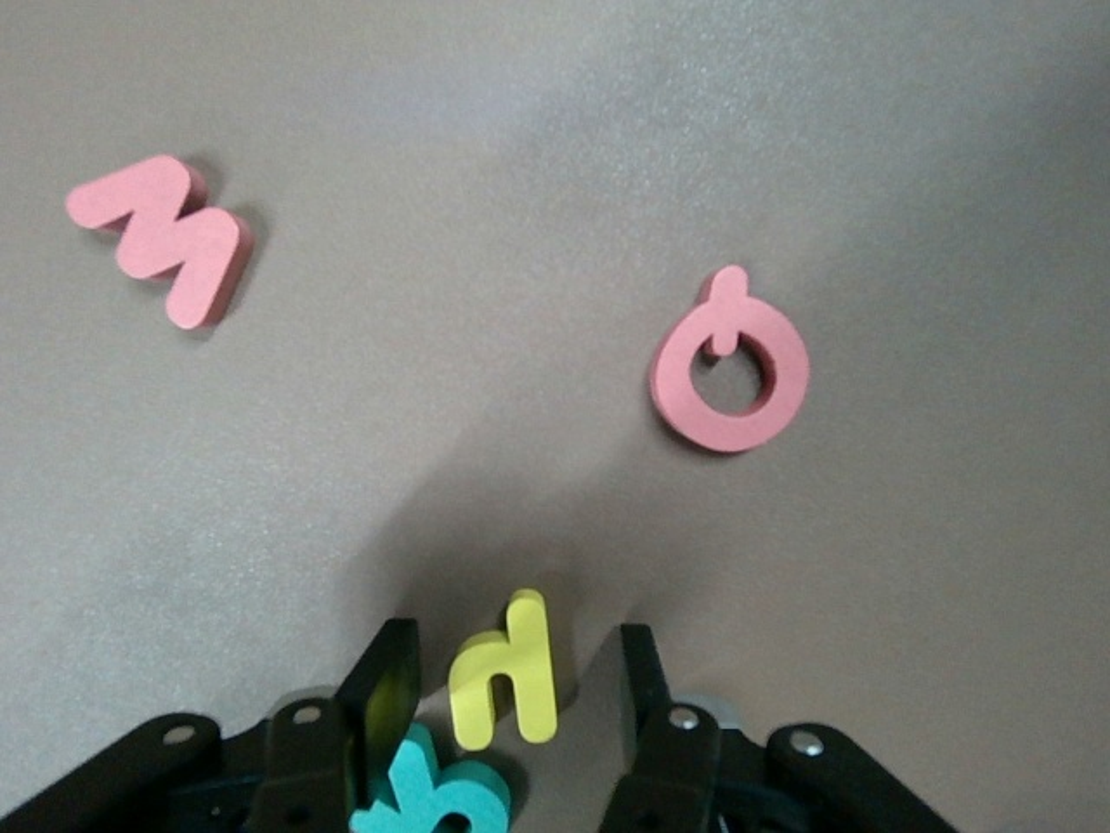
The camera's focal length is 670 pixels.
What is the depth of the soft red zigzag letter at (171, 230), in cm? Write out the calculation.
Actual size ≈ 2.3 cm
Edge pixels: (127, 273), (207, 196)
Size in pixels = sqrt((207 - 127)^2 + (273 - 196)^2) = 111 px
Distance = focal length * actual size / size in pixels = 670 * 2.3 / 111 = 13.9 cm
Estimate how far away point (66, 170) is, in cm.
14.1
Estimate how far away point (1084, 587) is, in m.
0.157
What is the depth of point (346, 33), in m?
0.140
